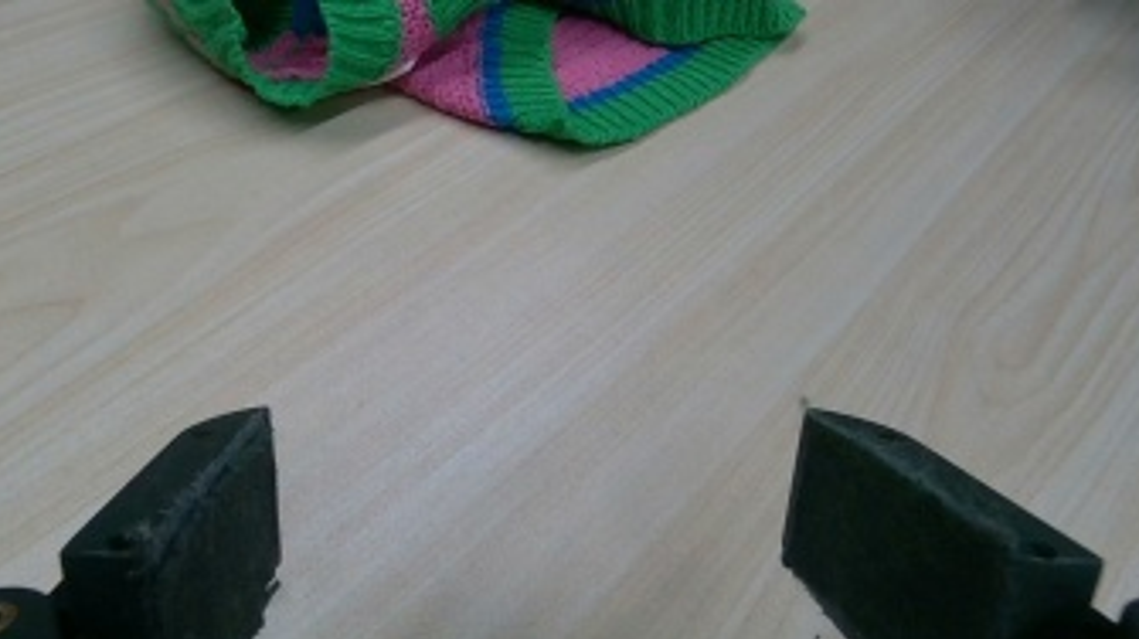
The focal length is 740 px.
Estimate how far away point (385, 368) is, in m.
0.167
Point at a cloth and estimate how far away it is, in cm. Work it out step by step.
Pixel: (583, 73)
Edge pixels: (226, 73), (746, 73)
Size in the image = 746 - 226 = 520 px
Real size ≈ 16.5 cm
Depth = focal length · real size / size in the image = 740 · 16.5 / 520 = 23.5 cm
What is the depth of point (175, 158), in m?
0.202
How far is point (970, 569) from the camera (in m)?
0.069
